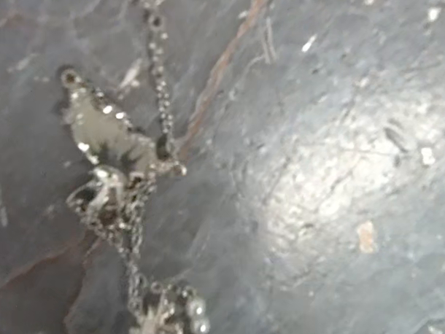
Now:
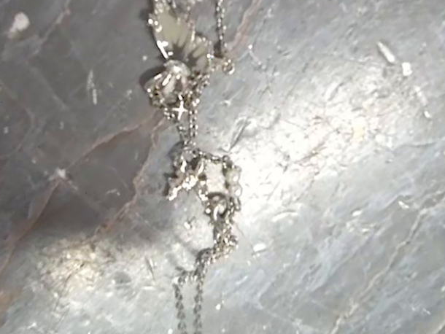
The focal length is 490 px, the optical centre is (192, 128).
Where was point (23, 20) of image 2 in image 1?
out of view
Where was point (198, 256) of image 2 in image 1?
out of view
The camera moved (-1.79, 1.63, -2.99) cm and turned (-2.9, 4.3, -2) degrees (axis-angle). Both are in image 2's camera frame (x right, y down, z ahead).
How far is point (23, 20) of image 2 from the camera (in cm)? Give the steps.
Same point in image 1: out of view, so can't triangulate
Depth: about 10.9 cm
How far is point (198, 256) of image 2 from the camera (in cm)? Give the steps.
Same point in image 1: out of view, so can't triangulate
Depth: about 13.3 cm
